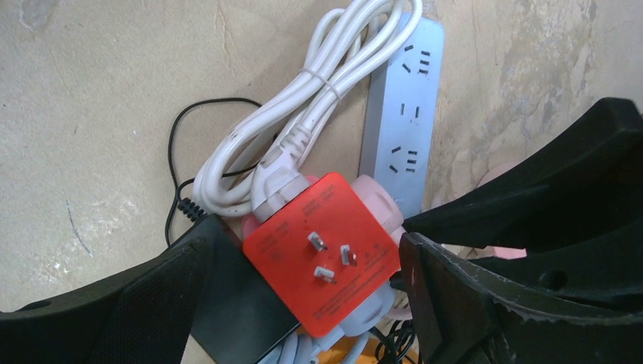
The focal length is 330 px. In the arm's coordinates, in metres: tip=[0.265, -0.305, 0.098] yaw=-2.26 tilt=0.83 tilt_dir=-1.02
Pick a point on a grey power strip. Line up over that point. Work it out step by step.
Grey power strip: pixel (403, 94)
Going straight down, the gripper lands at: (305, 235)
Error right in the picture: about 0.085 m
Error up in the picture: about 0.082 m
Picture right, in the arm's axes = (cos(yaw), sin(yaw)) = (cos(-2.26), sin(-2.26)) = (-0.636, -0.772)
Picture up, in the arm's axes = (-sin(yaw), cos(yaw)) = (0.772, -0.636)
Move = error right * picture right + error up * picture up = 0.085 * (-0.636, -0.772) + 0.082 * (0.772, -0.636) = (0.009, -0.118) m
Target = tip + move = (0.265, -0.305) + (0.009, -0.118) = (0.274, -0.423) m
Length of the move = sqrt(0.009^2 + (-0.118)^2) = 0.118 m
Already lined up (within 0.02 m)? 0.118 >= 0.02, so no
